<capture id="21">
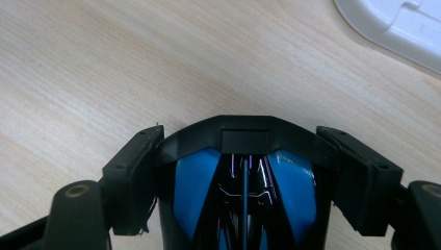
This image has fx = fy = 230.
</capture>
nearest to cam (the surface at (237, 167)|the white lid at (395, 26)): the surface at (237, 167)
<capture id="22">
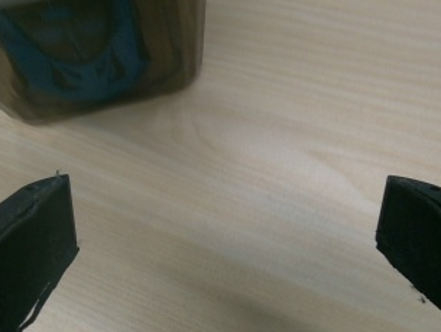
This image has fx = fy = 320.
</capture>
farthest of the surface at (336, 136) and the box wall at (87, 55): the surface at (336, 136)
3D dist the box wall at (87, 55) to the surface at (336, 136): 13.7 centimetres
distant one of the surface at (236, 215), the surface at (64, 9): the surface at (236, 215)
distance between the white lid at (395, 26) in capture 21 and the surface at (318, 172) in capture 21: 8.5 centimetres
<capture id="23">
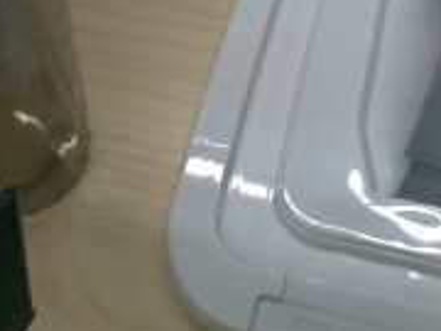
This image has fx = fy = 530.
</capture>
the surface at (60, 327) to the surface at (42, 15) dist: 13.9 centimetres
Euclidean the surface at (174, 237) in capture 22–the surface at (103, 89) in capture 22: 9.1 centimetres
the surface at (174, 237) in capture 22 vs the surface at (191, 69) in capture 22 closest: the surface at (174, 237) in capture 22
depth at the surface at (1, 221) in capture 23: 8.0 centimetres
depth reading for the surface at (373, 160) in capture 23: 19.5 centimetres
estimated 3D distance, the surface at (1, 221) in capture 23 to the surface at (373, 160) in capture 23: 14.6 centimetres
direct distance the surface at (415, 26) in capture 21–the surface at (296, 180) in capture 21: 9.8 centimetres
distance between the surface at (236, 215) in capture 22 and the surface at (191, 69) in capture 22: 9.4 centimetres
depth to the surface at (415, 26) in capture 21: 10.5 centimetres
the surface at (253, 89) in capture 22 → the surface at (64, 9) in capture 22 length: 11.2 centimetres
